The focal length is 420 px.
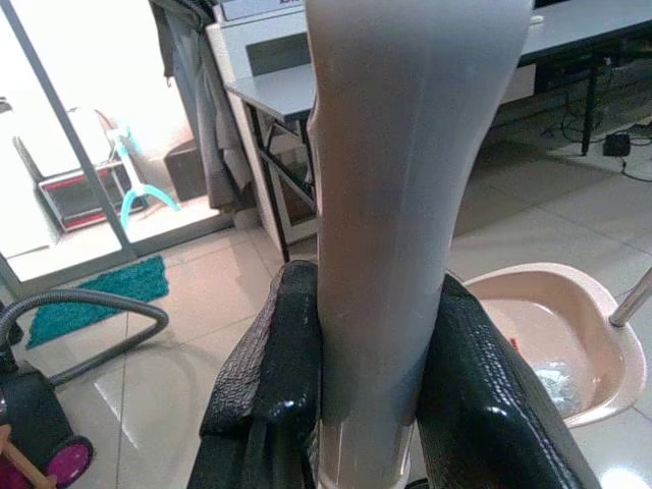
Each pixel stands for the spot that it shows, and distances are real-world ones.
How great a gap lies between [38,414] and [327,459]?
96.4 cm

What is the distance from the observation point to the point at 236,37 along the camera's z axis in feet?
3.65

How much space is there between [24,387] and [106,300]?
219 mm

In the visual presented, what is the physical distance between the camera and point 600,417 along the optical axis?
1.408 ft

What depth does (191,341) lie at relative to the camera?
114.1 centimetres

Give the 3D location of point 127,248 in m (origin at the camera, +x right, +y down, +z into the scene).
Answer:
(-0.734, 0.014, 1.523)

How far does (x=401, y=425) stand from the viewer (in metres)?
0.08

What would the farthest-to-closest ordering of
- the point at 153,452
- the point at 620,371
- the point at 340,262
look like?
the point at 153,452 > the point at 620,371 > the point at 340,262

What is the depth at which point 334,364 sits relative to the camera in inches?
2.76

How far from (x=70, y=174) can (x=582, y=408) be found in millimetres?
1582

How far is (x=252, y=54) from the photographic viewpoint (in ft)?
3.76

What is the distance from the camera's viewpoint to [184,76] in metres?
1.39

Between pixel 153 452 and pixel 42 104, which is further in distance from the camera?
pixel 42 104

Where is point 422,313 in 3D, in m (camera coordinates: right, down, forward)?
(0.014, 0.011, 0.063)

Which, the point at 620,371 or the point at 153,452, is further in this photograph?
the point at 153,452

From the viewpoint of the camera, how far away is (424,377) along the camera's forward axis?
0.07m

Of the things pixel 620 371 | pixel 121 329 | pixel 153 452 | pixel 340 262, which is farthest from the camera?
pixel 121 329

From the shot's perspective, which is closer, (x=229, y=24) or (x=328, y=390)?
(x=328, y=390)

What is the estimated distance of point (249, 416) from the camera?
0.06 m

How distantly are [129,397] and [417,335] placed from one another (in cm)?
112.5

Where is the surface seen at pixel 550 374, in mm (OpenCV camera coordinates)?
(276, 161, 512)

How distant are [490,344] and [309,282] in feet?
0.10
